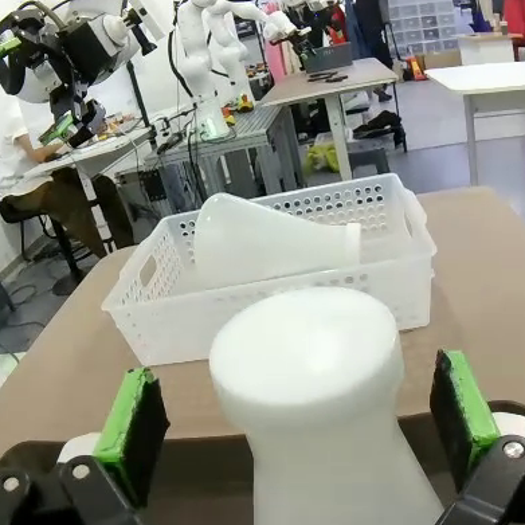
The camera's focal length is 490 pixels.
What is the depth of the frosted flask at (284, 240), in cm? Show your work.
True size ≈ 16.7 cm
Edges: (195, 240), (360, 240)
Size in the image = 360 - 195 = 165 px
Depth = focal length * true size / size in the image = 490 * 16.7 / 165 = 49.6 cm
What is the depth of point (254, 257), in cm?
49.2
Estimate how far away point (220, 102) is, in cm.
222.8
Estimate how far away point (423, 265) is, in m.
0.366
